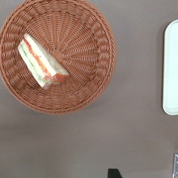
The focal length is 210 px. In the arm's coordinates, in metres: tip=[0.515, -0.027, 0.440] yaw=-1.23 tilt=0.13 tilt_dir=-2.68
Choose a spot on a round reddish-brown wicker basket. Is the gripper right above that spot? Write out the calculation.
Round reddish-brown wicker basket: pixel (84, 43)
Going straight down, the gripper lands at: (55, 77)
Gap right in the image ≈ 0.076 m
Gap up in the image ≈ 0.093 m
Image right, in the arm's axes = (cos(yaw), sin(yaw)) = (cos(-1.23), sin(-1.23)) = (0.334, -0.942)
Image up, in the arm's axes = (-sin(yaw), cos(yaw)) = (0.942, 0.334)
Move = gap right · image right + gap up · image up = 0.076 · (0.334, -0.942) + 0.093 · (0.942, 0.334) = (0.113, -0.041) m
New position = tip + move = (0.515, -0.027) + (0.113, -0.041) = (0.628, -0.068) m
Length of the move = √(0.113² + (-0.041)²) = 0.120 m
Lined up (within 0.02 m)? 0.120 ≥ 0.02, so no
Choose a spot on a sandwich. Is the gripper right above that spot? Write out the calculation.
Sandwich: pixel (41, 61)
Going straight down, the gripper lands at: (55, 77)
Gap right in the image ≈ -0.029 m
Gap up in the image ≈ 0.056 m
Image right, in the arm's axes = (cos(yaw), sin(yaw)) = (cos(-1.23), sin(-1.23)) = (0.334, -0.942)
Image up, in the arm's axes = (-sin(yaw), cos(yaw)) = (0.942, 0.334)
Move = gap right · image right + gap up · image up = -0.029 · (0.334, -0.942) + 0.056 · (0.942, 0.334) = (0.043, 0.046) m
New position = tip + move = (0.515, -0.027) + (0.043, 0.046) = (0.558, 0.019) m
Length of the move = √(0.043² + 0.046²) = 0.063 m
Lined up (within 0.02 m)? 0.063 ≥ 0.02, so no
